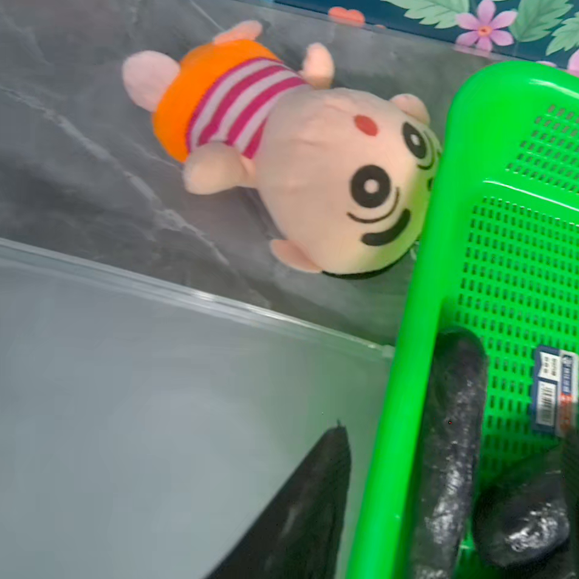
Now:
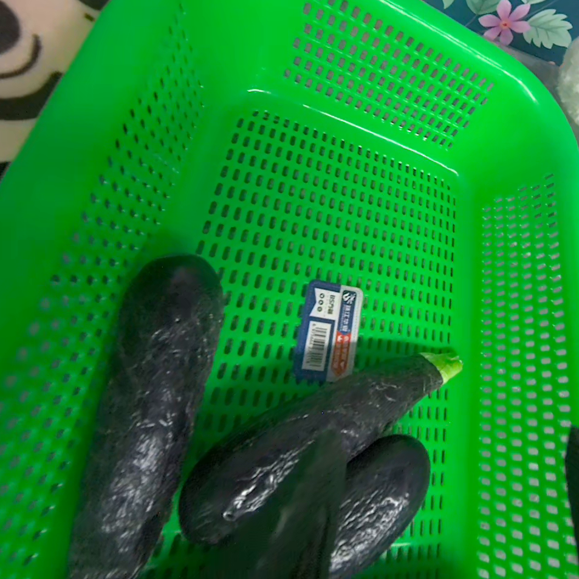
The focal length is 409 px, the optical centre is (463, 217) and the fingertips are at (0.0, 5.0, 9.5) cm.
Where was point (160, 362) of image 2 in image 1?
[462, 417]
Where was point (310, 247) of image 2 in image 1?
[534, 315]
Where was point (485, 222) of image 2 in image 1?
out of view
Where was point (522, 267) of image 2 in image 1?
out of view
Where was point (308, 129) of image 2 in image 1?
[523, 209]
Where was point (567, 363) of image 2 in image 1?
out of view
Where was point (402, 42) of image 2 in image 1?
out of view
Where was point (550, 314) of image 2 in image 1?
out of view
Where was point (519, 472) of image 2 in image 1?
out of view
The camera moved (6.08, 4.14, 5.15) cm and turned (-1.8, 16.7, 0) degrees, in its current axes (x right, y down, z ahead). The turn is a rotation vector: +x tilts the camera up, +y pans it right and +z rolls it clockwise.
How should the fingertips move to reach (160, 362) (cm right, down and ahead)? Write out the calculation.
Same point in image 1: (462, 417)
Lens distortion: small
Without the rotation = (462, 417) rotated by (1.8, -16.7, 0) degrees = (340, 410)
Disparity in x = 340 - 160 = 180 px
Pixels from centre = 340 - 463 = -123 px
Depth = (focal length * move right - pixels from centre * move ahead) / disparity = (409 * 6.08 - (-123) * 5.15) / 180 = (2486.72 - (-633.45)) / 180 = 3120.17 / 180 = 17.3 cm
Right of the camera: about -12.8 cm
Down from the camera: about 5.7 cm
From the fingertips = (right, down, depth) - fingertips = (-12.8, 5.7, 17.3) - (0.0, 5.0, 9.5) = (-12.8, 0.7, 7.8) cm
If I closed now, would that point be between the fingertips? no
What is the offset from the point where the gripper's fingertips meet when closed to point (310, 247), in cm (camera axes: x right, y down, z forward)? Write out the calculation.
Same point in image 1: (534, 315)
Lens distortion: small
Without the rotation = (534, 315) rotated by (1.8, -16.7, 0) degrees = (414, 301)
Disparity in x = 414 - 310 = 104 px
Pixels from centre = 414 - 463 = -49 px
Depth = (focal length * move right - pixels from centre * move ahead) / disparity = (409 * 6.08 - (-49) * 5.15) / 104 = (2486.72 - (-252.35)) / 104 = 2739.07 / 104 = 26.3 cm
Right of the camera = (x - centre x) * depth / focal length = (310 - 463) * 26.3 / 409 = -9.8 cm
Down from the camera = (y - centre y) * depth / focal length = (247 - 217) * 26.3 / 409 = 1.9 cm
From the fingertips = (right, down, depth) - fingertips = (-9.8, 1.9, 26.3) - (0.0, 5.0, 9.5) = (-9.8, -3.1, 16.8) cm
If I closed now, would that point be between the fingertips? no
